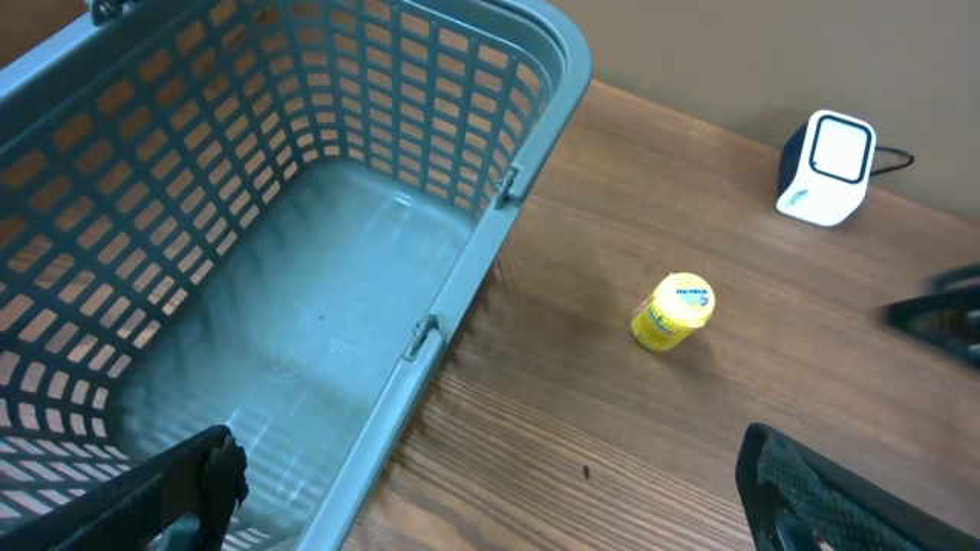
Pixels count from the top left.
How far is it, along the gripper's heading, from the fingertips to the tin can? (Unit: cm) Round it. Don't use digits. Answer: thirty-four centimetres
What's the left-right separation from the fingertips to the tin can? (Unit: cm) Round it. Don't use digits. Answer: right: eighteen centimetres
